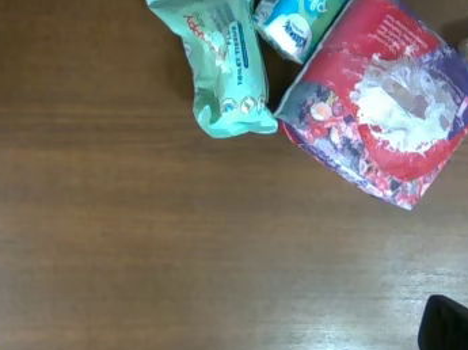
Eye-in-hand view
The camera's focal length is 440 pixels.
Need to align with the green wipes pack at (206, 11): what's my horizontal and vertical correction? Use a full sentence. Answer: Getting the TCP in line with the green wipes pack at (206, 11) takes 0.1 centimeters to the right and 3.5 centimeters up.
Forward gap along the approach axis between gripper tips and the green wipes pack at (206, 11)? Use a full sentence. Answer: Measured along the approach axis, the fingertips are short of the green wipes pack at (206, 11) by 25.9 centimeters.
